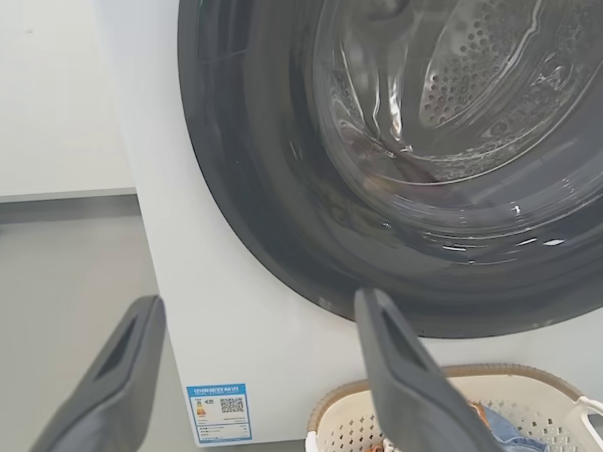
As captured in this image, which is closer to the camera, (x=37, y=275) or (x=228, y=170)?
(x=228, y=170)

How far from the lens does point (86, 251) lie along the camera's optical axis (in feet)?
3.19

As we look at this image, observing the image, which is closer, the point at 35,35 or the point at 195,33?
the point at 195,33

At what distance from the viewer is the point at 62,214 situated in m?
1.10

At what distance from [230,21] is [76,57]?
703 millimetres

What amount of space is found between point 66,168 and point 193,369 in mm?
700

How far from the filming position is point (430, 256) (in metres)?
0.43

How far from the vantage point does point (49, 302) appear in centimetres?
83.4

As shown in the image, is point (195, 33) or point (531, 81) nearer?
point (195, 33)

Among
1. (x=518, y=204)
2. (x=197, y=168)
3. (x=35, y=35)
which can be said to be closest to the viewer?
(x=197, y=168)

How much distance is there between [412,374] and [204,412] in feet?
1.65

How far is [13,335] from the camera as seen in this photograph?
759mm

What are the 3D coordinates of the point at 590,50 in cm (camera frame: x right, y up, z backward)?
(23.2, 14.2, -42.5)

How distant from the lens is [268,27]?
33.8cm

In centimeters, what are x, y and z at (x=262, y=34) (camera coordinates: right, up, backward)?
(-2.7, 12.9, -33.7)

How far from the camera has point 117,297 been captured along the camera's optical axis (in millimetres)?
847

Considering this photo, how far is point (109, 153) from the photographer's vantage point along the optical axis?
100.6cm

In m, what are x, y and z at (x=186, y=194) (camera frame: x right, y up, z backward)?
(-0.094, 0.025, -0.393)

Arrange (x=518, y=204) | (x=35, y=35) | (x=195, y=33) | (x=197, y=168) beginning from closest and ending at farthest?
(x=195, y=33)
(x=197, y=168)
(x=518, y=204)
(x=35, y=35)

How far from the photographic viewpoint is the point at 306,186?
0.39 m

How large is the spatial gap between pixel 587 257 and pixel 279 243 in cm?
26.2

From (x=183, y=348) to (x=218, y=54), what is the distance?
29.0 cm

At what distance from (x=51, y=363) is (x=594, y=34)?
2.537 feet
